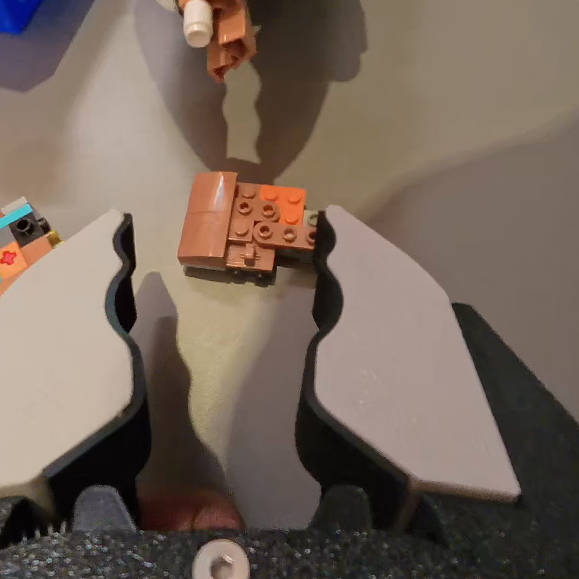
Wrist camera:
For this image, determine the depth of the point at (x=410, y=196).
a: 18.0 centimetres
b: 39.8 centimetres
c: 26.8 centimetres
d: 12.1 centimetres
a
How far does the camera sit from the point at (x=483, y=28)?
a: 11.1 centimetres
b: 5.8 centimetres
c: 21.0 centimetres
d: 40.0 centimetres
c
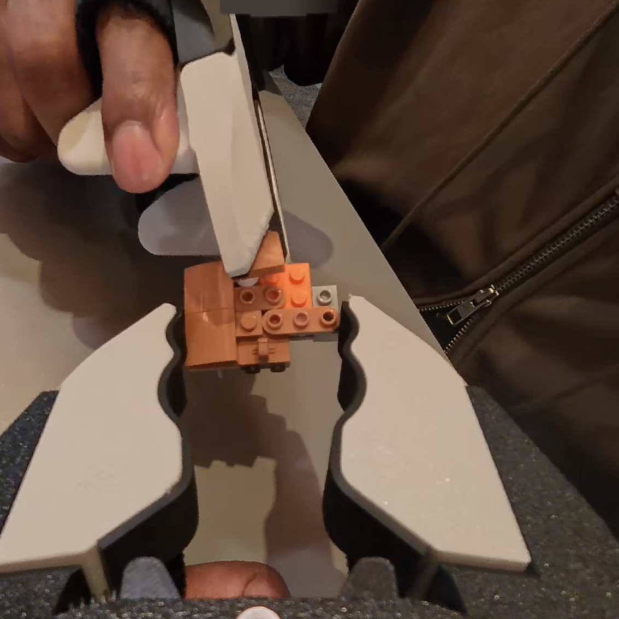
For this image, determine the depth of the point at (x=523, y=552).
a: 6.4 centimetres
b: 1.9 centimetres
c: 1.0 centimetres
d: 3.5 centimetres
a
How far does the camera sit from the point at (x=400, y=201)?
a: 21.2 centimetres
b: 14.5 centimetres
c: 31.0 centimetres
c
